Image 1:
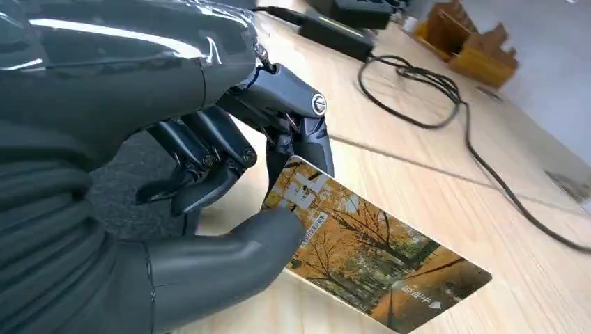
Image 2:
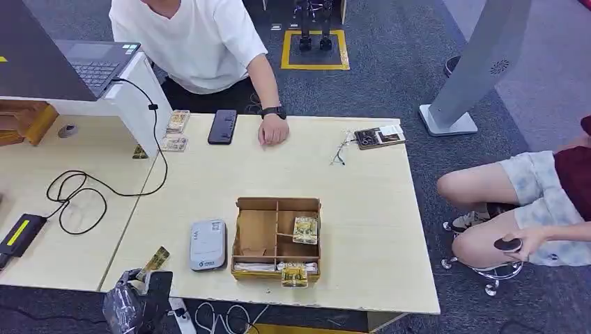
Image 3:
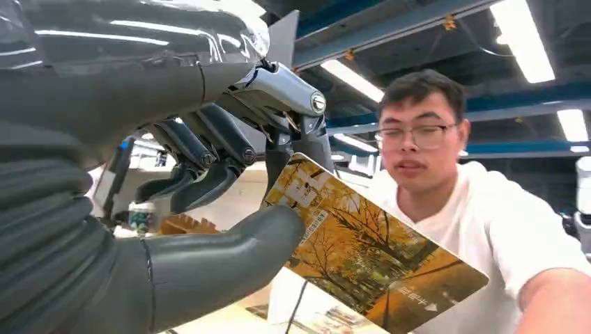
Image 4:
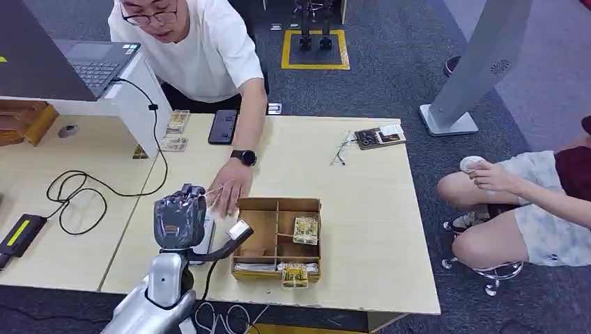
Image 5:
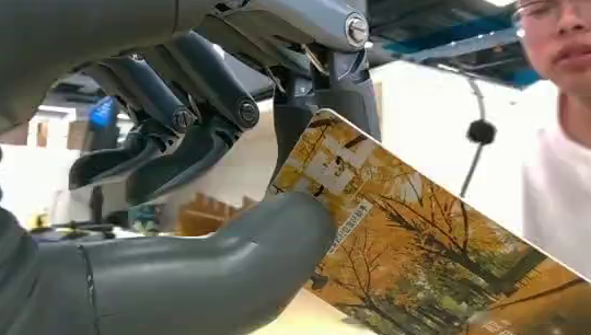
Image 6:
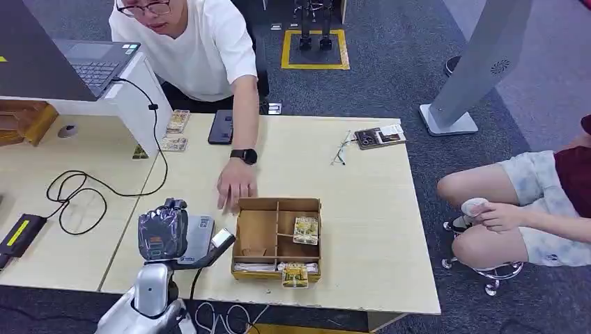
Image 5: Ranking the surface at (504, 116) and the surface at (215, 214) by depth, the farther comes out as the surface at (215, 214).
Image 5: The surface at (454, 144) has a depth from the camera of 45.5cm.
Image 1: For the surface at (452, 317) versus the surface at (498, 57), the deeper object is the surface at (498, 57).
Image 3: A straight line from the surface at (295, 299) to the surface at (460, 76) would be 347.2cm long.
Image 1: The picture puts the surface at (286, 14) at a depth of 40.9cm.
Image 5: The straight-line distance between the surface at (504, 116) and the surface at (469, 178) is 9.5cm.
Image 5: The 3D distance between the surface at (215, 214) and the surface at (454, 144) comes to 57.7cm.
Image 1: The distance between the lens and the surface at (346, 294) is 14.7cm.
